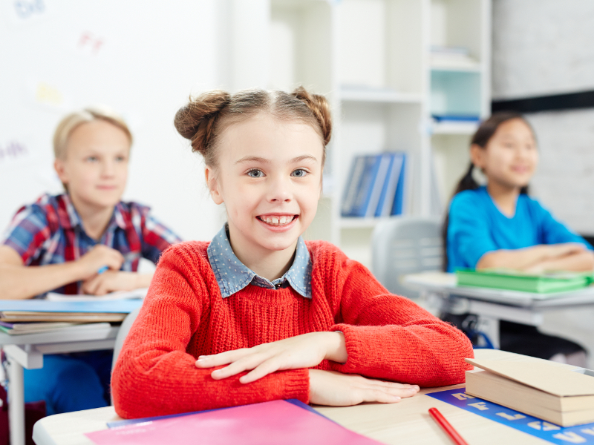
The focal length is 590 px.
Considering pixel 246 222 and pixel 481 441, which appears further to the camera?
pixel 246 222

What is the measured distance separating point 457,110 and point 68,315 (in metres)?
2.73

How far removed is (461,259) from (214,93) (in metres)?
1.56

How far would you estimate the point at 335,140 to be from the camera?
2.87 m

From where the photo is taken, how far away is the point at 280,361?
0.79 meters

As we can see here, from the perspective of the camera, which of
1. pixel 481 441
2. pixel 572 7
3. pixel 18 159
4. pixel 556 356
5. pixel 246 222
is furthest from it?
pixel 572 7

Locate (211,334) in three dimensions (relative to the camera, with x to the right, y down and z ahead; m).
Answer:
(-0.14, 0.19, 0.98)

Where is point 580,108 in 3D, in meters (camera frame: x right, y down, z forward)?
(1.45, -0.58, 3.03)

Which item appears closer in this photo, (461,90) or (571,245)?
(571,245)

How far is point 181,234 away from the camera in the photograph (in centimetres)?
293

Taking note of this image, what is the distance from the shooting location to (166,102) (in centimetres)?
286

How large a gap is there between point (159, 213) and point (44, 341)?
1623 mm

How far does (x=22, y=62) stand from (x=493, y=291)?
85.4 inches

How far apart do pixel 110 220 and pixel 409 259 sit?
1.21 m

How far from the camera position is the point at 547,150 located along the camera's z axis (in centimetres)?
324

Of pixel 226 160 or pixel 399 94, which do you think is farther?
pixel 399 94

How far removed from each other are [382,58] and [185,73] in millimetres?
1152

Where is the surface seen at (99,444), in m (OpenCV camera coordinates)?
(-0.20, 0.23, 0.61)

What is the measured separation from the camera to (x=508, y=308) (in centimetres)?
182

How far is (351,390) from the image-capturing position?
30.9 inches

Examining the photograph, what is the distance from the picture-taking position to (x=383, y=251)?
7.89 feet

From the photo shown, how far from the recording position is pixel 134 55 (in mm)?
2787

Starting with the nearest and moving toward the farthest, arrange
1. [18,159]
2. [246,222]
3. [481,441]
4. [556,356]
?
1. [481,441]
2. [246,222]
3. [556,356]
4. [18,159]
